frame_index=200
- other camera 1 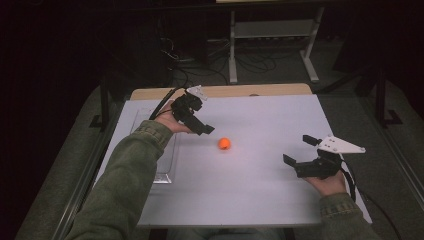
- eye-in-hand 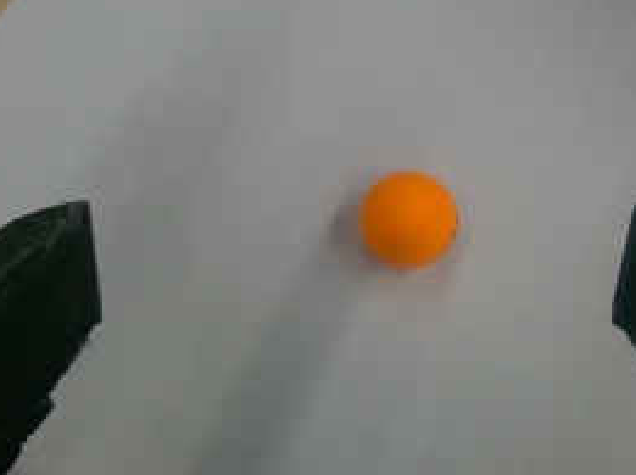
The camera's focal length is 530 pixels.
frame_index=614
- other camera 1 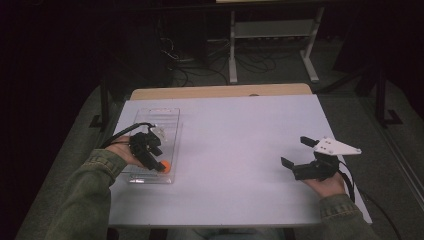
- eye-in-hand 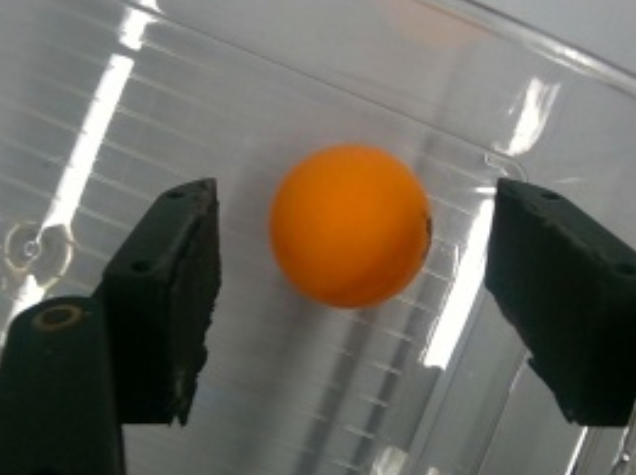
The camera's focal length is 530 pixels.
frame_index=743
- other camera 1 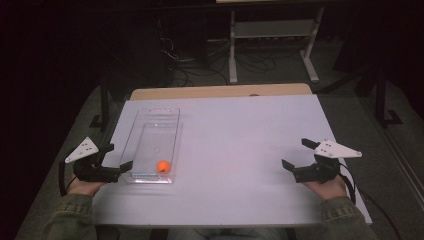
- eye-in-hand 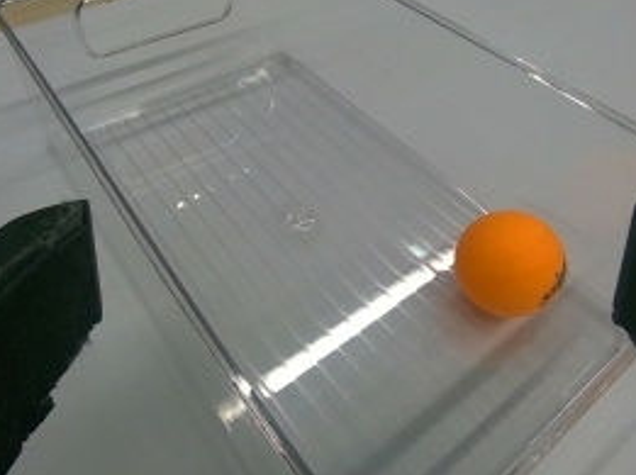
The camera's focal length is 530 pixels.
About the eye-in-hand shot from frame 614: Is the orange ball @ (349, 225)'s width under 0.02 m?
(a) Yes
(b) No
(b) No
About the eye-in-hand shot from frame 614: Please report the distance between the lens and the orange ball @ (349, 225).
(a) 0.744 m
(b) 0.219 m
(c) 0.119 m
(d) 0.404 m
(c) 0.119 m
